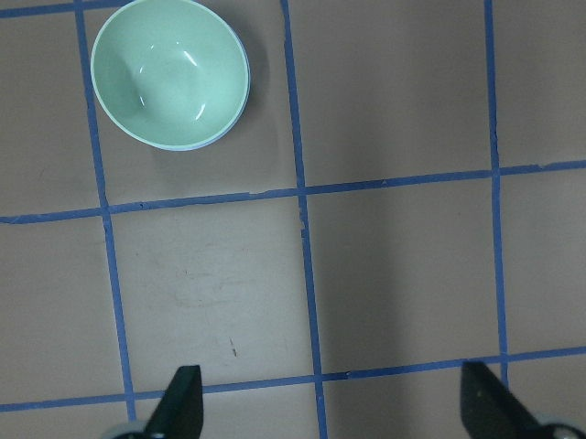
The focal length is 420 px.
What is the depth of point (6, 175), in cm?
51.5
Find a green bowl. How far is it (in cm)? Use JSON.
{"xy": [171, 70], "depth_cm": 49.1}
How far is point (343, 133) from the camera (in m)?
0.517
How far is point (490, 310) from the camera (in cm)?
53.9
